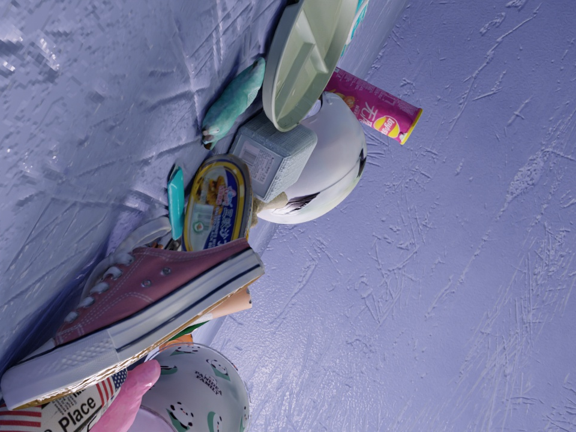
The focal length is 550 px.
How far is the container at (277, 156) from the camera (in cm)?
74.7
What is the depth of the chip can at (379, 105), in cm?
100.8
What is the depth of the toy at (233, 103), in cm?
54.6
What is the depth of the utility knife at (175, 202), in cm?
59.2
